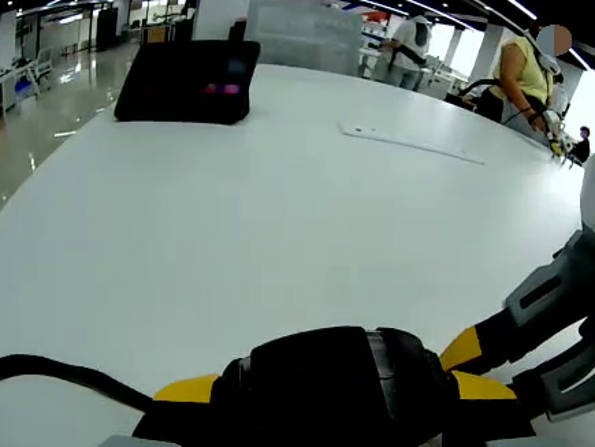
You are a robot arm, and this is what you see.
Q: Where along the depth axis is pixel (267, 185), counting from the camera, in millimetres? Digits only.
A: 305
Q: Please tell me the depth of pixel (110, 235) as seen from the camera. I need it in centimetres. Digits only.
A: 21.7
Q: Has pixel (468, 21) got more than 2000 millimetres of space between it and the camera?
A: Yes.
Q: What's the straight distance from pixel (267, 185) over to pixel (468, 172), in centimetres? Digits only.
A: 36.6
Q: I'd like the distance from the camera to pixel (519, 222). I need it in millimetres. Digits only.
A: 344
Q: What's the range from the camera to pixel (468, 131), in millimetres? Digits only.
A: 710
